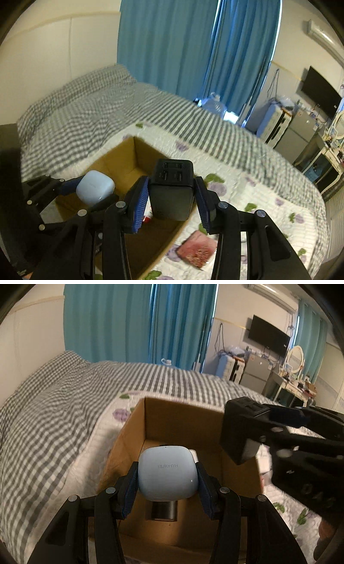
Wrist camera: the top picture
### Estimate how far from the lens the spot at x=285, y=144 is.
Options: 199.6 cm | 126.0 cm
126.0 cm

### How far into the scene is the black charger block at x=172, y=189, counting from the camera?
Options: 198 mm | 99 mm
99 mm

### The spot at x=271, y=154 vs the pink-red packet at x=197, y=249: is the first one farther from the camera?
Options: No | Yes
Yes

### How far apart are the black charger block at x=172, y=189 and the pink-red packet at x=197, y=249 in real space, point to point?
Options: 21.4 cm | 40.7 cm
21.4 cm

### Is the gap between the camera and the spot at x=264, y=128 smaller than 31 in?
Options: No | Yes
No

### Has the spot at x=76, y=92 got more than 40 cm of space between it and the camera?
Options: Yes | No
Yes

